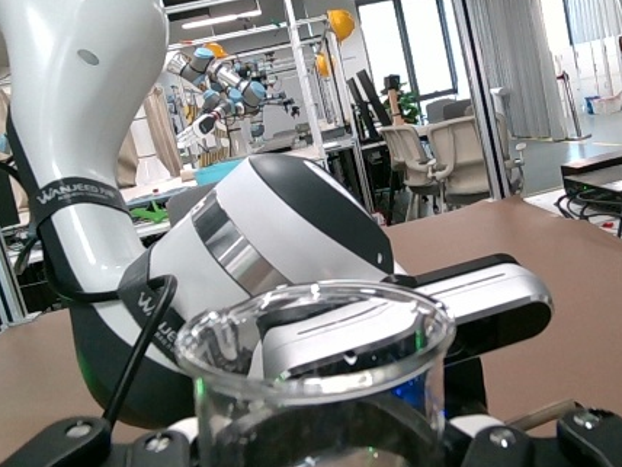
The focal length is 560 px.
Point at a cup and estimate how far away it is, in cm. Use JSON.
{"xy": [327, 357], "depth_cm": 12.5}
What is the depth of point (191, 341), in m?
0.115
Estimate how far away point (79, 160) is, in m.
0.398
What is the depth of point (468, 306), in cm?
22.4
